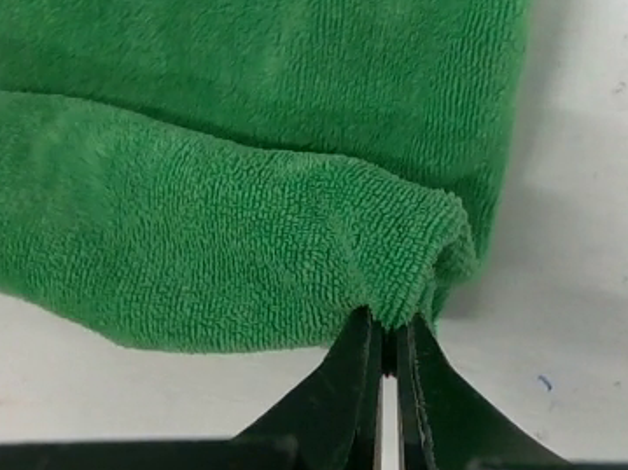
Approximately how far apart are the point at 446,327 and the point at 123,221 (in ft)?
0.298

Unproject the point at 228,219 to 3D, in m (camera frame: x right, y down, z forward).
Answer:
(-0.018, -0.003, 0.152)

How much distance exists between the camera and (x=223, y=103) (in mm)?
181

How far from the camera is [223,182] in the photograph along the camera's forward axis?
0.152 meters

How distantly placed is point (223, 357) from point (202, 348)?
0.064 metres

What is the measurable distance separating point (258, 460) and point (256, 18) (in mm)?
152

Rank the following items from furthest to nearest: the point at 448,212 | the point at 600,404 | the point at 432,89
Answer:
1. the point at 600,404
2. the point at 432,89
3. the point at 448,212

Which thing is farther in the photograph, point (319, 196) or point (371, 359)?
point (319, 196)

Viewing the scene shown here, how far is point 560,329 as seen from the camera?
18.1 centimetres

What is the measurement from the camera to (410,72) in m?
0.160

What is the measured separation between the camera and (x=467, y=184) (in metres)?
0.163

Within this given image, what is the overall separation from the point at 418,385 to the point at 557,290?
94 mm

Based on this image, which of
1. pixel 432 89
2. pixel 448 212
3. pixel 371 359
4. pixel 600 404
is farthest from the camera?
pixel 600 404

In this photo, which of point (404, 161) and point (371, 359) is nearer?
point (371, 359)

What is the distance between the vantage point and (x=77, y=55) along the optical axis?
191 mm

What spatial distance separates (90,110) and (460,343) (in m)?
0.114

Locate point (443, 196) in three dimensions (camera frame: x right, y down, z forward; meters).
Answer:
(0.027, -0.008, 0.139)

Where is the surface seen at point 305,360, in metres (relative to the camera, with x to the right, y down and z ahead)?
(-0.002, 0.039, 0.214)

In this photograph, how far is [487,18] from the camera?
0.149 metres

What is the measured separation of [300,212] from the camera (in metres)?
0.146

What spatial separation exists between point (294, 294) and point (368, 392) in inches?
2.14

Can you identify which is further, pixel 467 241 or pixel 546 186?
pixel 546 186

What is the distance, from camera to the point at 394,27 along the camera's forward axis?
0.521ft
